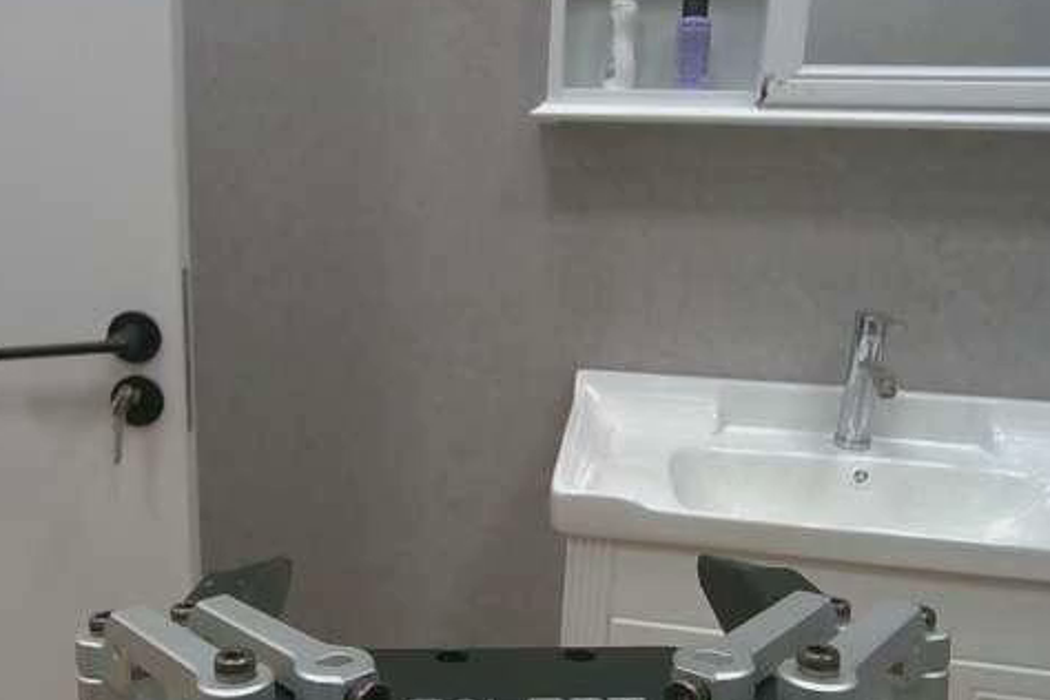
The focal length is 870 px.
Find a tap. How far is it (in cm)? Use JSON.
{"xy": [873, 382], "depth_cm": 118.8}
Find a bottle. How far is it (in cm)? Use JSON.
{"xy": [696, 27], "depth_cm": 115.2}
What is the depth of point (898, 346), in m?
1.268
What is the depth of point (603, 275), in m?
1.327
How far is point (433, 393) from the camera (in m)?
1.420
